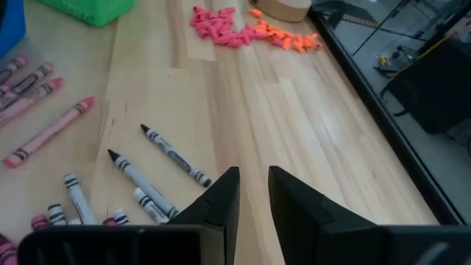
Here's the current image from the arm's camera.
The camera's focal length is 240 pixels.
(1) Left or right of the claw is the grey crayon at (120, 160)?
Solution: left
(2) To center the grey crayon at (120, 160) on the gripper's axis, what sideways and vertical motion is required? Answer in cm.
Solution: 11.1 cm left / 4.0 cm down
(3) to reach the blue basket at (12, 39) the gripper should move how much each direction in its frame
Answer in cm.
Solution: 23.9 cm left / 6.1 cm up / 16.6 cm forward
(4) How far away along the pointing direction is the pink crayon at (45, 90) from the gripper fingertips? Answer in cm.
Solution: 13.3 cm
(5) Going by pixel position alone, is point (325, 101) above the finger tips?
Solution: yes
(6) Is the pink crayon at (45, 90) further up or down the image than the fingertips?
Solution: up
